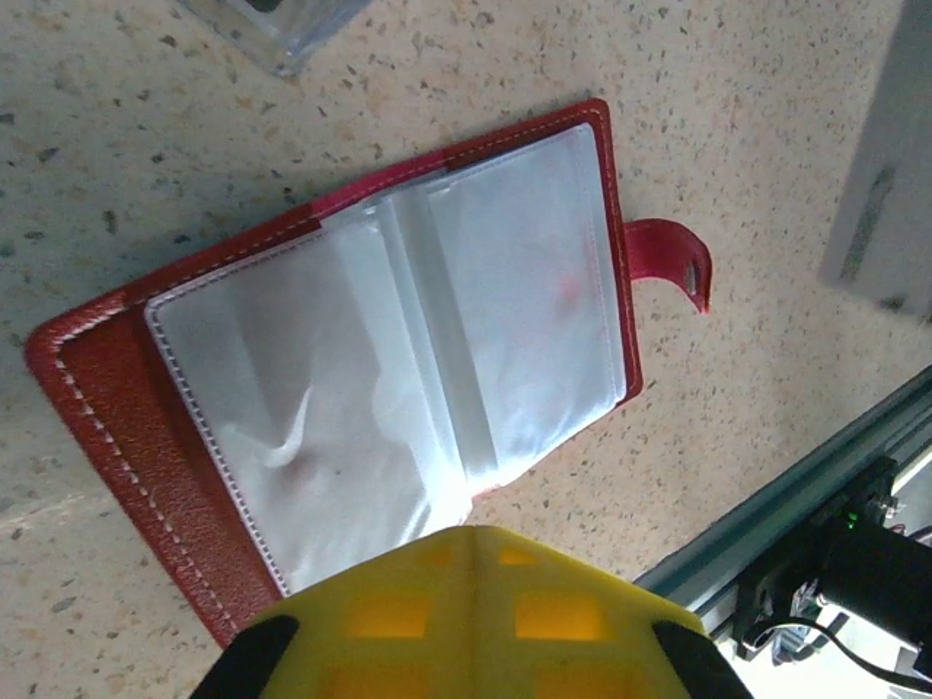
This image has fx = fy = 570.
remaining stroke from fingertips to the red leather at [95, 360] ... 1.6 cm
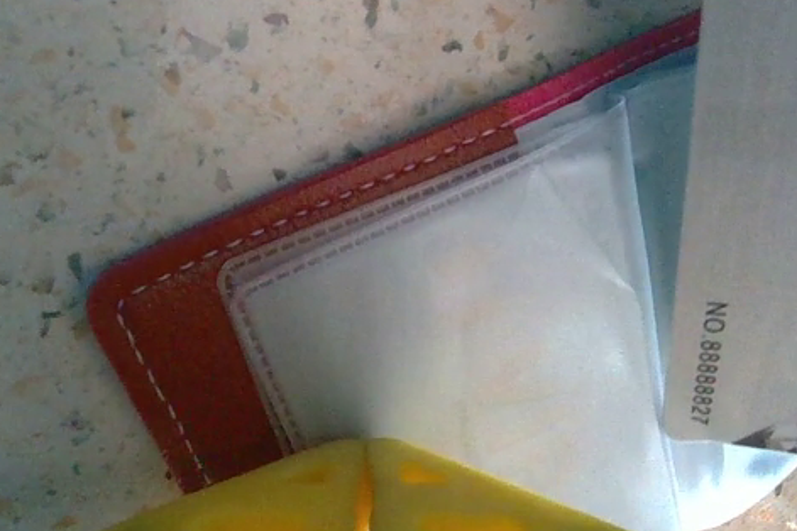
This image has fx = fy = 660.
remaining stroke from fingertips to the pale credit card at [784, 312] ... 0.7 cm
